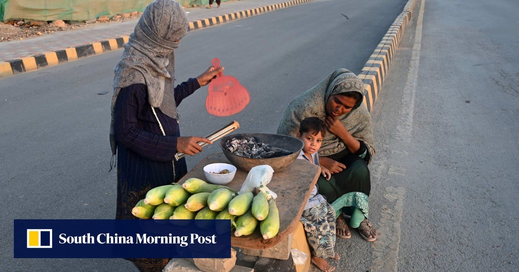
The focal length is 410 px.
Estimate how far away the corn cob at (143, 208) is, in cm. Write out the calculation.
Edge pixels: (133, 208), (151, 218)
Physical size ≈ 9.6 cm
Size in the image = √((151 − 133)² + (218 − 208)²) = 21 px
Distance = focal length × physical size ÷ size in the image = 410 × 9.6 ÷ 21 = 187.4 cm
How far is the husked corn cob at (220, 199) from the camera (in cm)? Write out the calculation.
Edge pixels: (207, 198), (232, 198)
Physical size ≈ 10.9 cm
Size in the image = 232 − 207 = 25 px
Distance = focal length × physical size ÷ size in the image = 410 × 10.9 ÷ 25 = 178.8 cm
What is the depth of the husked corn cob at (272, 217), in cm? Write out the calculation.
Edge pixels: (270, 199), (270, 238)
Physical size ≈ 16.2 cm
Size in the image = 238 − 199 = 39 px
Distance = focal length × physical size ÷ size in the image = 410 × 16.2 ÷ 39 = 170.3 cm
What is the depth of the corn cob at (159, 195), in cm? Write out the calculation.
Edge pixels: (145, 197), (173, 186)
Physical size ≈ 13.9 cm
Size in the image = √((173 − 145)² + (197 − 186)²) = 30 px
Distance = focal length × physical size ÷ size in the image = 410 × 13.9 ÷ 30 = 190.0 cm
